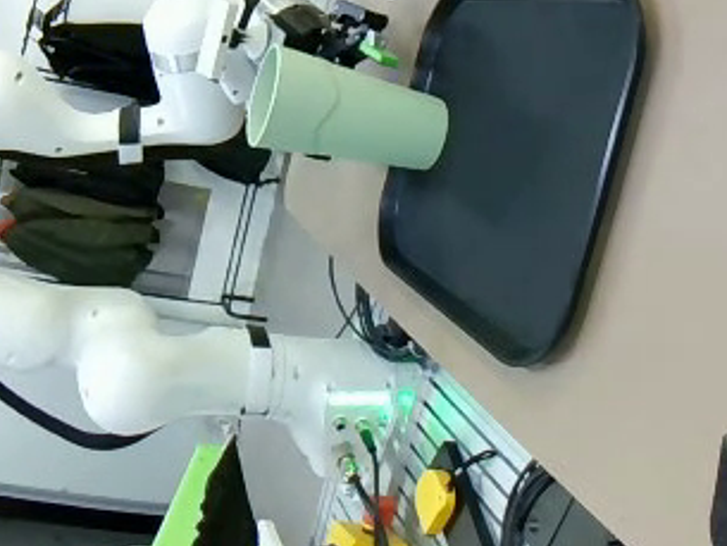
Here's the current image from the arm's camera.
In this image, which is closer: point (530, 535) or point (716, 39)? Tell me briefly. point (716, 39)
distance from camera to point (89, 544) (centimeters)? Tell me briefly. 521.7 cm, roughly.
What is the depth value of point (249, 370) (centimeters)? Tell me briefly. The camera is 103.7 cm from point (249, 370).
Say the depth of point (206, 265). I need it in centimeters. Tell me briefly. About 463.9 cm.
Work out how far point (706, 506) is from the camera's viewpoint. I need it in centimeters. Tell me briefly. About 38.8 cm.
